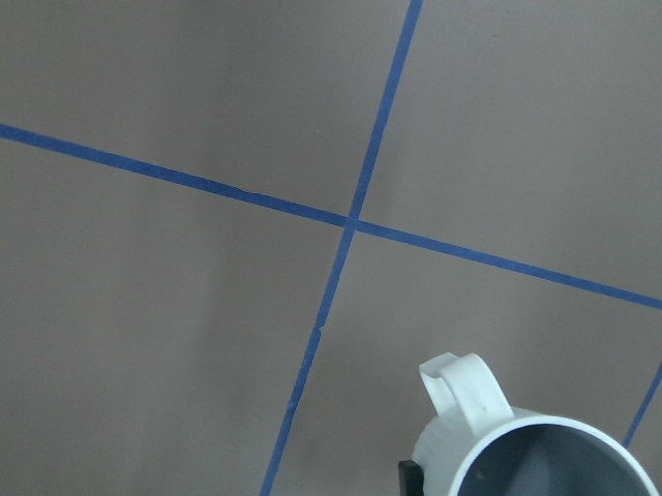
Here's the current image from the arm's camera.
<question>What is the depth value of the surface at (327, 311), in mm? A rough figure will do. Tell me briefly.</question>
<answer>It's 449mm away.</answer>
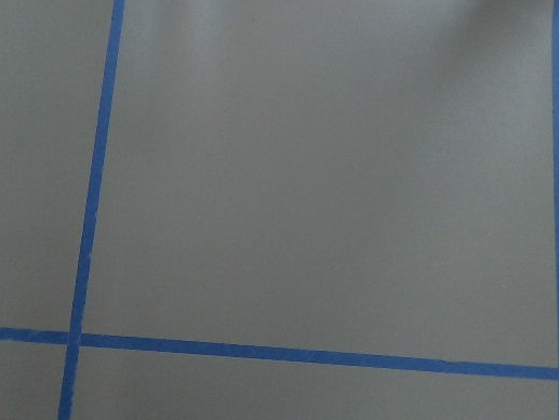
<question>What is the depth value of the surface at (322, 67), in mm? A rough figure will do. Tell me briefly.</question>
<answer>It's 442mm away.</answer>
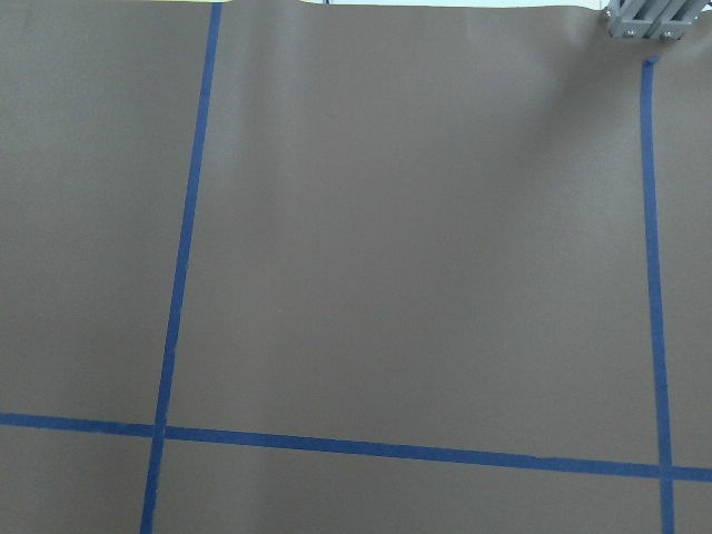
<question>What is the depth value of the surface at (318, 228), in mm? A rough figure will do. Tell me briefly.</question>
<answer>It's 450mm away.</answer>
